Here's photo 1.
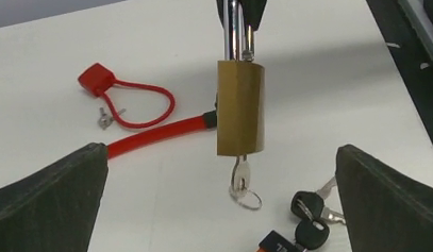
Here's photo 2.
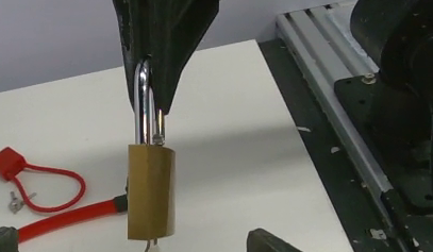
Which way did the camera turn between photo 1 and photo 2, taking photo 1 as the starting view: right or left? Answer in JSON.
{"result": "right"}
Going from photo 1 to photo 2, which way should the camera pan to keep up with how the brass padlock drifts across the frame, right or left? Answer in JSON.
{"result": "left"}
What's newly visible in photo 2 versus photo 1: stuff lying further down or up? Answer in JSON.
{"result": "up"}
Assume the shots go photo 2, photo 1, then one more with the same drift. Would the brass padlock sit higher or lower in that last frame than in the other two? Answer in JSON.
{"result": "higher"}
